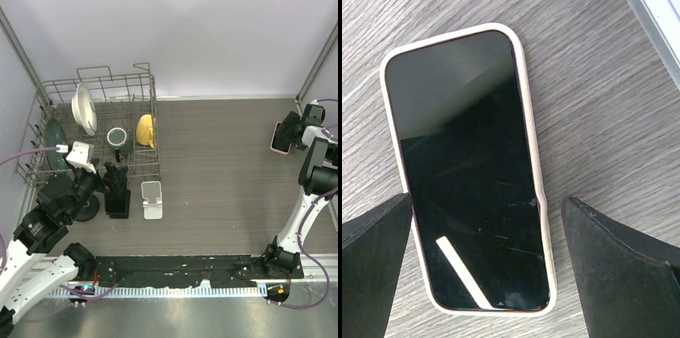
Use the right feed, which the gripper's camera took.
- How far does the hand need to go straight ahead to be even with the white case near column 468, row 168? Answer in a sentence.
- Ignoring sideways offset, the white case near column 468, row 168 is ahead of the fingertips along the gripper's pointing direction by 1.6 cm.
